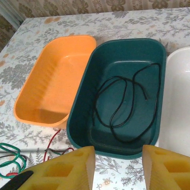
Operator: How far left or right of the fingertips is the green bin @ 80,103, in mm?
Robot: Around 72 millimetres left.
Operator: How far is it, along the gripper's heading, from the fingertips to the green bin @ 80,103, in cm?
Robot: About 20.6 centimetres.
